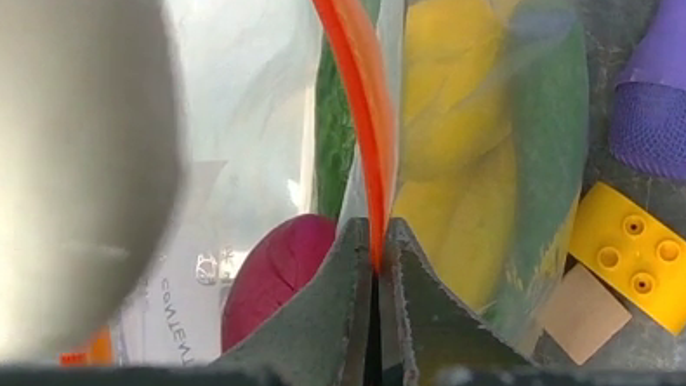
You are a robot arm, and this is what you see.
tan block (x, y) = (586, 315)
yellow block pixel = (643, 249)
